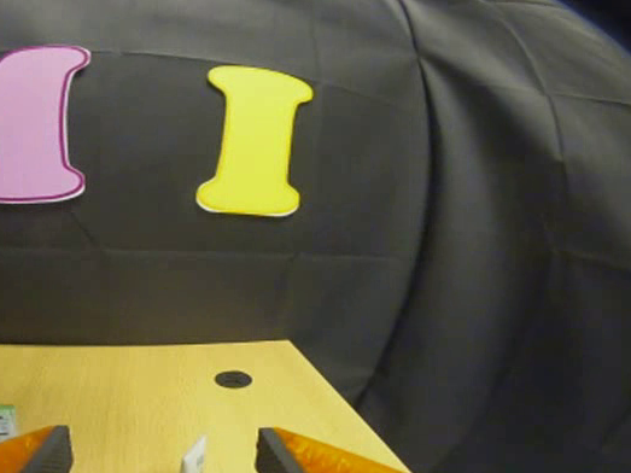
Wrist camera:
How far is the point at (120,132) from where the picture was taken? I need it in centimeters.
It's about 42.2 cm away.
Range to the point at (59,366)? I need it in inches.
About 16.1 in from the camera.
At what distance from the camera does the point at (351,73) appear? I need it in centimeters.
59.8 cm.
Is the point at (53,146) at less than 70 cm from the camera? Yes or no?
yes
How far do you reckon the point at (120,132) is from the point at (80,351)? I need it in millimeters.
The distance is about 402 mm.
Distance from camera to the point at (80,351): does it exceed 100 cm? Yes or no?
no
